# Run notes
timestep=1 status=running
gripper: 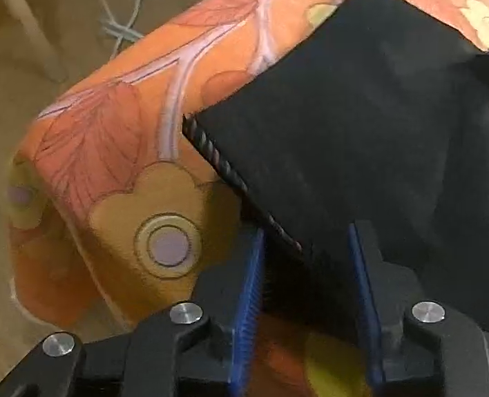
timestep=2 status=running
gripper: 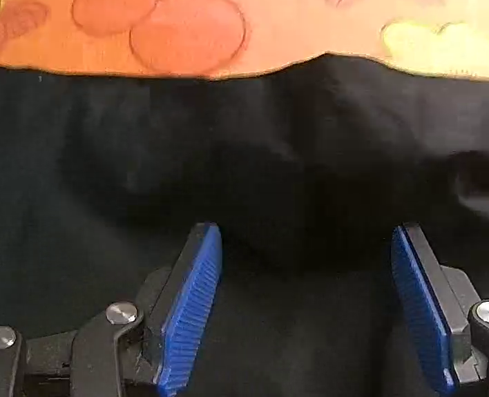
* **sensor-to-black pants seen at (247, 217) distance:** 13.0 centimeters.
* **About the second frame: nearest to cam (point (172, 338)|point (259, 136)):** Point (172, 338).
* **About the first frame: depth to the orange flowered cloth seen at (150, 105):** 17.8 centimeters.
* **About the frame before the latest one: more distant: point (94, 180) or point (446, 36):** Point (446, 36).
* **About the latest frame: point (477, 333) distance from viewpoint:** 6.9 centimeters.
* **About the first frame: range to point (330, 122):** 17.5 centimeters.
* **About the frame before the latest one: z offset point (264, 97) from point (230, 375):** 10.5 centimeters.
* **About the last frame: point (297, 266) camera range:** 12.7 centimeters.
